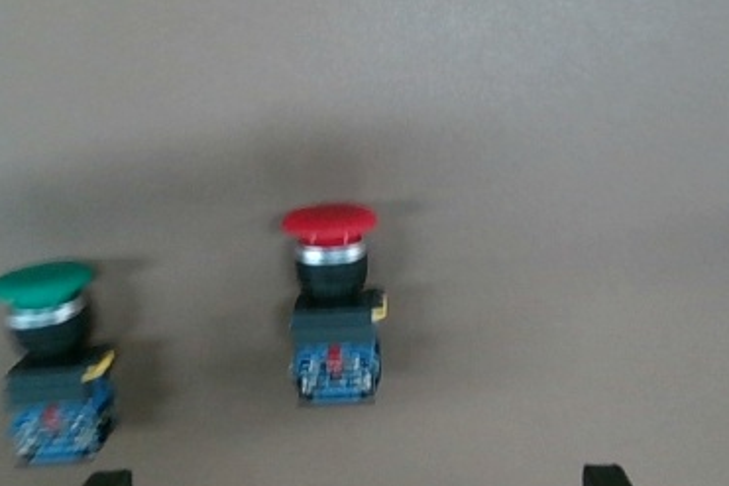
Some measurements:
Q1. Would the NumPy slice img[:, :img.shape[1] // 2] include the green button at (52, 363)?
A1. yes

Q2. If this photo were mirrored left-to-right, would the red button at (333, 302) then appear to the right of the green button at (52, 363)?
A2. no

